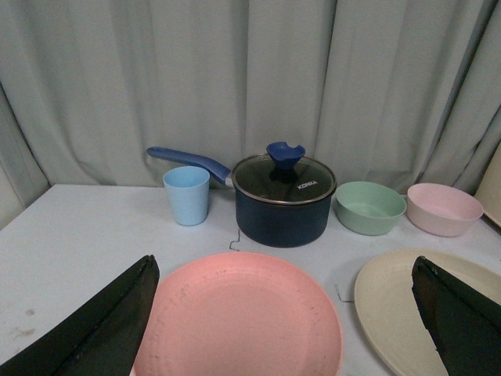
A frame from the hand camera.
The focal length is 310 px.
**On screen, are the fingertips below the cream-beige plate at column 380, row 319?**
No

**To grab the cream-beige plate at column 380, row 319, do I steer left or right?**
Right

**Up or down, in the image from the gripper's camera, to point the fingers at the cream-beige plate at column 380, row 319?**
Down

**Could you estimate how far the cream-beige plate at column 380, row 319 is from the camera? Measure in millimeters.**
377 mm

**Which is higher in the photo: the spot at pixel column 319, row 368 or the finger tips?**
The finger tips

